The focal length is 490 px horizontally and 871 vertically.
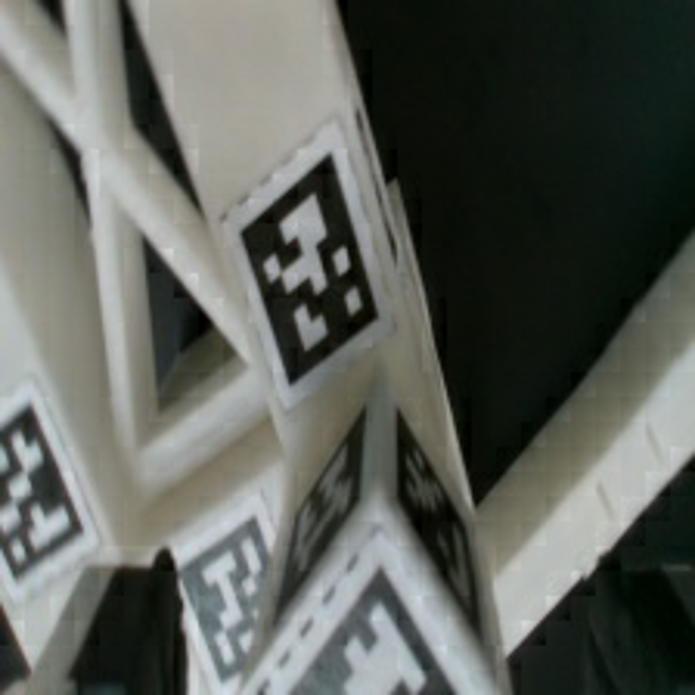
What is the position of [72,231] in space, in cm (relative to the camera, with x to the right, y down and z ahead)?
(-6.8, -1.5, 12.0)

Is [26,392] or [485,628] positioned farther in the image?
[26,392]

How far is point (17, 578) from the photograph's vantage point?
116mm

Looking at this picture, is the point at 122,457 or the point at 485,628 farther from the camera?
the point at 122,457

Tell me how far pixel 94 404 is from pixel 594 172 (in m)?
0.176

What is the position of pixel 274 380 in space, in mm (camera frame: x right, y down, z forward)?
(-16, 5, 103)

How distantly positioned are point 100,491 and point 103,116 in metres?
0.047

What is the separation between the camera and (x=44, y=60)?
0.104 metres

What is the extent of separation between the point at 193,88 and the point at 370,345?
0.145ft

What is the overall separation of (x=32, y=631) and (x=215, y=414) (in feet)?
0.181

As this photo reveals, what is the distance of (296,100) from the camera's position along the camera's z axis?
0.092 meters

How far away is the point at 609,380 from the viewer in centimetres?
19.7

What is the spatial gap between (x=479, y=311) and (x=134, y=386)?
0.136 m

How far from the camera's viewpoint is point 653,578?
7.6cm

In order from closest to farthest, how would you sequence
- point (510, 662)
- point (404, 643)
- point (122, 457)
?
point (404, 643) < point (122, 457) < point (510, 662)

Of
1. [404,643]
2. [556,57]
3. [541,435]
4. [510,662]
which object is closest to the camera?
[404,643]

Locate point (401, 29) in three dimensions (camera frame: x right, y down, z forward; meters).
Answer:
(0.018, -0.065, 0.181)

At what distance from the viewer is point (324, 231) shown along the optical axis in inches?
3.80

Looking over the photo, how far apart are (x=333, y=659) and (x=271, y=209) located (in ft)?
0.159

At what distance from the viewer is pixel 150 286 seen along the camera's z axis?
20.4 cm

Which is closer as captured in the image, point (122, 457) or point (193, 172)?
point (193, 172)

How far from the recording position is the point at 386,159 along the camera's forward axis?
0.627ft

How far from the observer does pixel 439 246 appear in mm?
198
